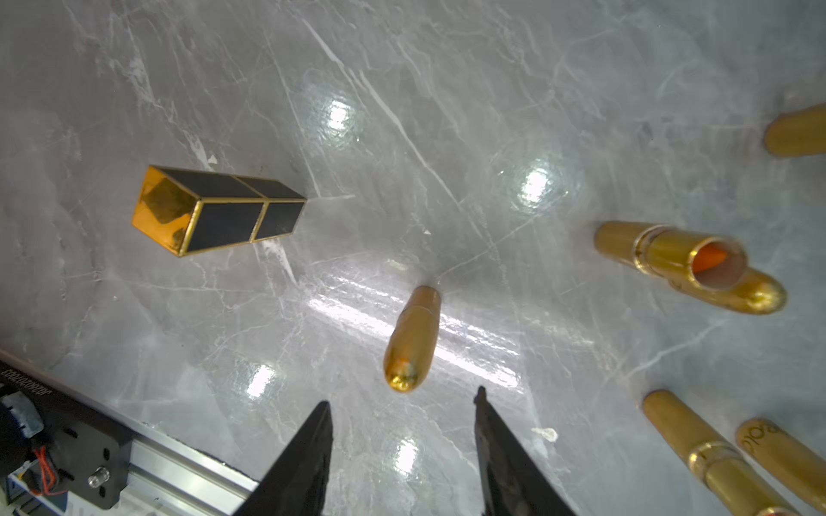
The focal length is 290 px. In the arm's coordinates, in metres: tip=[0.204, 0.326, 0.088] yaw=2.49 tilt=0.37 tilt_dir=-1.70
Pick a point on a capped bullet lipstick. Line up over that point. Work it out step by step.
Capped bullet lipstick: pixel (411, 339)
Going straight down, the gripper lands at: (430, 325)
Offset right in the image: about -0.001 m
Offset up in the image: about 0.018 m (measured parallel to the ground, though from here the point appears below the landing spot)
Image right, in the arm's axes = (cos(yaw), sin(yaw)) = (cos(2.49), sin(2.49)) = (-0.795, 0.606)
Image up, in the arm's axes = (-sin(yaw), cos(yaw)) = (-0.606, -0.795)
Move = offset right * image right + offset up * image up = -0.001 * (-0.795, 0.606) + 0.018 * (-0.606, -0.795) = (-0.010, -0.015) m
New position = tip + move = (0.204, 0.326) + (-0.010, -0.015) = (0.194, 0.311) m
Length of the move = sqrt((-0.010)^2 + (-0.015)^2) = 0.018 m
Already lined up (within 0.02 m)? 0.018 < 0.02, so yes
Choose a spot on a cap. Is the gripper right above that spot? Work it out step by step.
Cap: pixel (223, 220)
Going straight down, the gripper lands at: (430, 325)
Offset right in the image: about -0.076 m
Offset up in the image: about 0.057 m
Image right, in the arm's axes = (cos(yaw), sin(yaw)) = (cos(2.49), sin(2.49)) = (-0.795, 0.606)
Image up, in the arm's axes = (-sin(yaw), cos(yaw)) = (-0.606, -0.795)
Move = offset right * image right + offset up * image up = -0.076 * (-0.795, 0.606) + 0.057 * (-0.606, -0.795) = (0.026, -0.091) m
New position = tip + move = (0.204, 0.326) + (0.026, -0.091) = (0.230, 0.235) m
Length of the move = sqrt(0.026^2 + (-0.091)^2) = 0.095 m
Lined up (within 0.02 m)? 0.095 >= 0.02, so no
